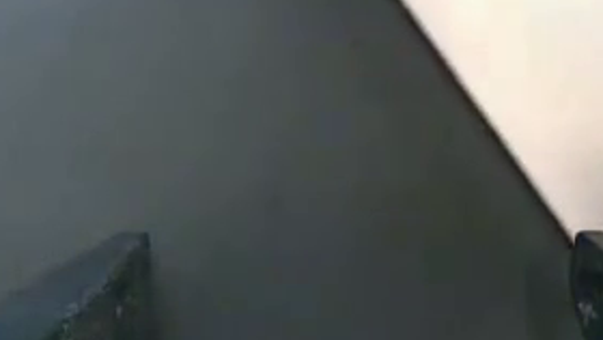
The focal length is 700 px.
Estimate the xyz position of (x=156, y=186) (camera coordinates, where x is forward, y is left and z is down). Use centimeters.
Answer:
(12.6, 2.6, 0.3)

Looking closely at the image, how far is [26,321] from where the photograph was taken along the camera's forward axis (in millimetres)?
76

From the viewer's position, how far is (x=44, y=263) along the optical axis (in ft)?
0.390

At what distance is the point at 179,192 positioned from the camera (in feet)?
0.416

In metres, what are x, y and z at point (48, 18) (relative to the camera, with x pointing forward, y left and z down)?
(0.130, 0.047, -0.028)

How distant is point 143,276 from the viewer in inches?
4.04

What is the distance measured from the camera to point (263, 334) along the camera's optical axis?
0.124 m

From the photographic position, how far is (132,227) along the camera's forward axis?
0.407 ft

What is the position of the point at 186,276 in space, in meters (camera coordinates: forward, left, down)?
(0.124, 0.020, 0.019)

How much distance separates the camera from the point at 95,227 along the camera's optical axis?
0.123 m

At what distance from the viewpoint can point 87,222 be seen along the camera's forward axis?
0.401 ft

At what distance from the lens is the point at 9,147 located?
122 millimetres
